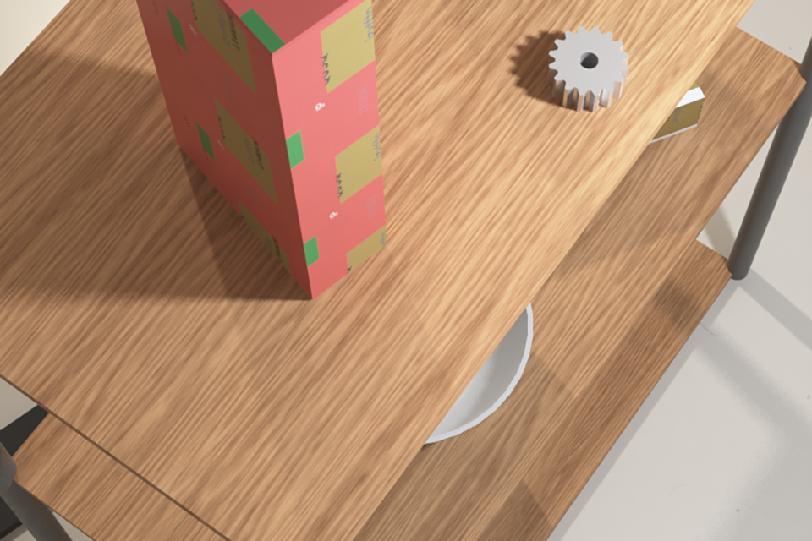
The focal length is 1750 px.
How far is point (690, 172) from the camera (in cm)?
107.0
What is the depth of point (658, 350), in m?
1.345
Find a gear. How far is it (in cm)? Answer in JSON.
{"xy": [587, 68], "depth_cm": 73.8}
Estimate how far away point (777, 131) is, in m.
1.167
